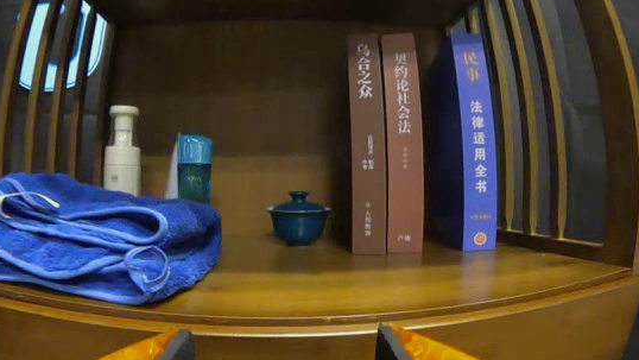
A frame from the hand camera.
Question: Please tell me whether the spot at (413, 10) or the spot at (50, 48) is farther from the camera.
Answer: the spot at (413, 10)

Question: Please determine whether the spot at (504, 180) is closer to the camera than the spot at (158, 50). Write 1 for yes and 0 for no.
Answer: 1

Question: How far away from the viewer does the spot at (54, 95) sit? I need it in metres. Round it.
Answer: 0.36 m

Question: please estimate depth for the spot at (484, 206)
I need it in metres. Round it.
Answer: 0.39 m

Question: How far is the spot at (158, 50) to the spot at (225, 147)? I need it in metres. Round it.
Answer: 0.21 m

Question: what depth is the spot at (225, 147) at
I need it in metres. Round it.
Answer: 0.54 m

